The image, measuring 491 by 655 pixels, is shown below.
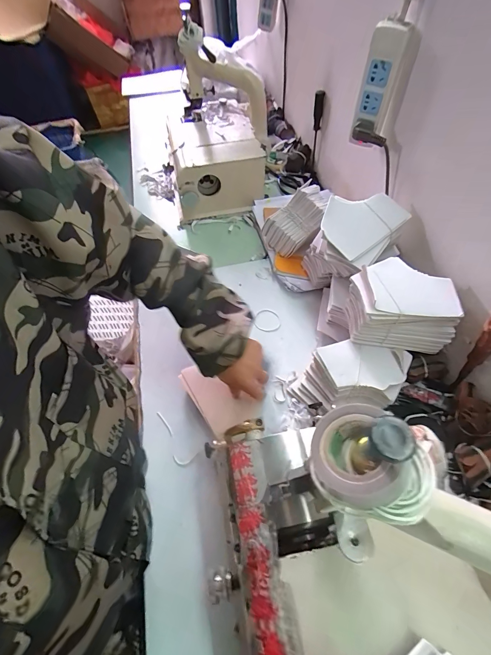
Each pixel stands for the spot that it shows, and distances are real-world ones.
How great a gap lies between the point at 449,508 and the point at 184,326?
1.107 ft

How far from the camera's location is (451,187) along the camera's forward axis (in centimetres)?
53.5

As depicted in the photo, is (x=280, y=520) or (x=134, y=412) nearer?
(x=280, y=520)

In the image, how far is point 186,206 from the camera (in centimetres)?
80.7

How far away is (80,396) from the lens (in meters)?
0.326

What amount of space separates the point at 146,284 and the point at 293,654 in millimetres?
405

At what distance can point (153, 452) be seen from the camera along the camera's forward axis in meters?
0.517

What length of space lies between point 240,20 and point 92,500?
172.9cm

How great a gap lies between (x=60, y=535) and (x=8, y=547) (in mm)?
50

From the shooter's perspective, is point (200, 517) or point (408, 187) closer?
point (200, 517)

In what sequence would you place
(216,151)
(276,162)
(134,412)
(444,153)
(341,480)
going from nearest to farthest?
(341,480) < (134,412) < (444,153) < (216,151) < (276,162)

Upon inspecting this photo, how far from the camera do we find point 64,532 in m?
0.264

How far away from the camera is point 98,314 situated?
0.556 meters

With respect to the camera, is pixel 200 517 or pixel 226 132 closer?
pixel 200 517

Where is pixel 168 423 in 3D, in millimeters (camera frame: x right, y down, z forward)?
(-132, 164, 535)

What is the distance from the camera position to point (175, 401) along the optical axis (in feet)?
1.795

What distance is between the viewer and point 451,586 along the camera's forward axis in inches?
11.85

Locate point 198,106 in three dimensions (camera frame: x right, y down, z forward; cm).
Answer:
(-13.1, -61.1, 86.2)

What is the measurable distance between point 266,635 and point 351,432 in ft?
0.777

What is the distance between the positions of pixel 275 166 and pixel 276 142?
0.150 meters

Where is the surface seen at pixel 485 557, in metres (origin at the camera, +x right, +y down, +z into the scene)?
(0.170, 0.163, 0.221)

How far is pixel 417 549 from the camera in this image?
0.317m

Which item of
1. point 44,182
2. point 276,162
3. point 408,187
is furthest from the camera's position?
point 276,162
